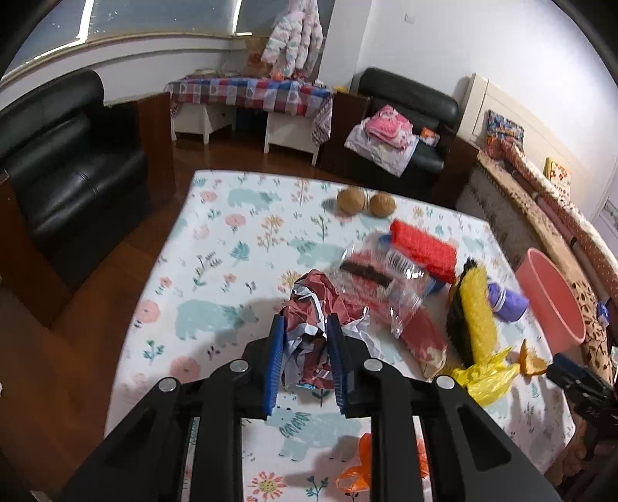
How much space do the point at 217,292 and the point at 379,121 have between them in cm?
141.0

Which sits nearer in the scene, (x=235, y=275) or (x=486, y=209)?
(x=235, y=275)

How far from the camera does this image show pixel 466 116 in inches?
51.43

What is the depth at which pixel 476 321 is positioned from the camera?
0.154 m

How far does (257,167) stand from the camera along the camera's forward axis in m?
1.416

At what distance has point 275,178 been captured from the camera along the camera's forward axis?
0.317 metres

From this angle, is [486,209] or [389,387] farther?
[486,209]

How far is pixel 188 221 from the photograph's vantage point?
23.9cm

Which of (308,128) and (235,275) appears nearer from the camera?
(235,275)

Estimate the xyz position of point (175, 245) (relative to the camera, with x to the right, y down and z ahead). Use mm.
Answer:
(-131, -17, 213)

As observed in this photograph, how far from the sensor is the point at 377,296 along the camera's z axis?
0.192 meters

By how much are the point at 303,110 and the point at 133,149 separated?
1003 millimetres

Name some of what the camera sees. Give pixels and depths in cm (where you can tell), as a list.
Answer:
- clear plastic package [382, 278]
- floral tablecloth [216, 270]: 20.9 cm

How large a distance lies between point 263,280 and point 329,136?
1.334 m

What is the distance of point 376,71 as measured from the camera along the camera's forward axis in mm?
1353

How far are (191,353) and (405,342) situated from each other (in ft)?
0.567

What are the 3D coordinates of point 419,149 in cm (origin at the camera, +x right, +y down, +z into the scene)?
(67.7, -67.8, 120.0)

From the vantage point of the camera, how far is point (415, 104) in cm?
135.4
